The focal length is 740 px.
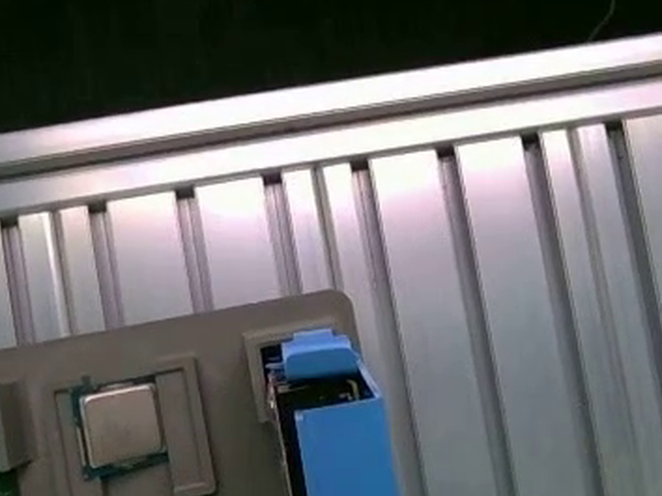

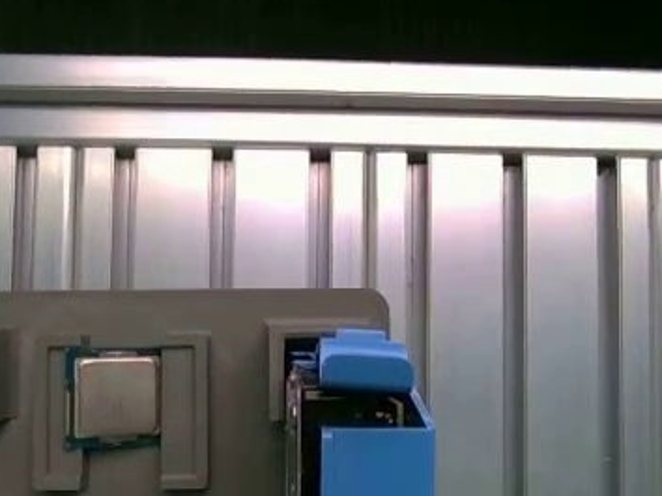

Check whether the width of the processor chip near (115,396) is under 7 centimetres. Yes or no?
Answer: yes
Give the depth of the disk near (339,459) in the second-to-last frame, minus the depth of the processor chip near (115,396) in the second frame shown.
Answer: -10.8 centimetres
